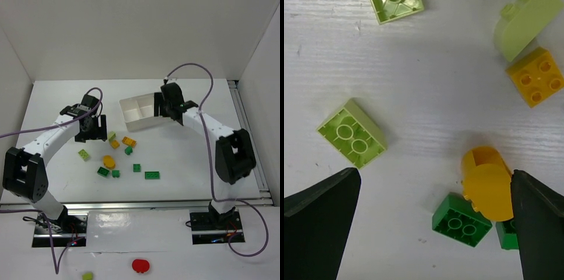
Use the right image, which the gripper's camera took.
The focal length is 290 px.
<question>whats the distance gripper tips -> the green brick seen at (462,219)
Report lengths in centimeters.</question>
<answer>Distance from the claw tips to the green brick seen at (462,219) is estimated at 13.6 cm.</answer>
